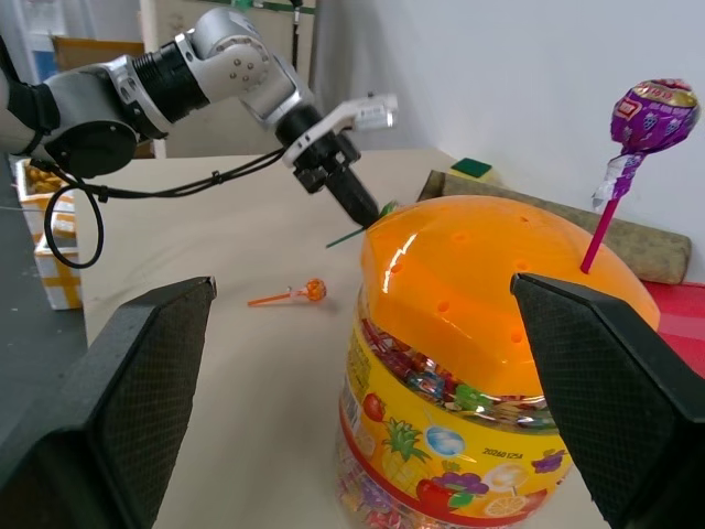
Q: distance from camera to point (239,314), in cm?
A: 42.7
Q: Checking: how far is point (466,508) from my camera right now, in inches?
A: 8.3
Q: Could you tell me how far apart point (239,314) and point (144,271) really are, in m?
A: 0.123
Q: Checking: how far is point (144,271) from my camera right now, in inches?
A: 18.2
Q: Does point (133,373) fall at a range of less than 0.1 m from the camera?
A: Yes
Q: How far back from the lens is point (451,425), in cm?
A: 18.3
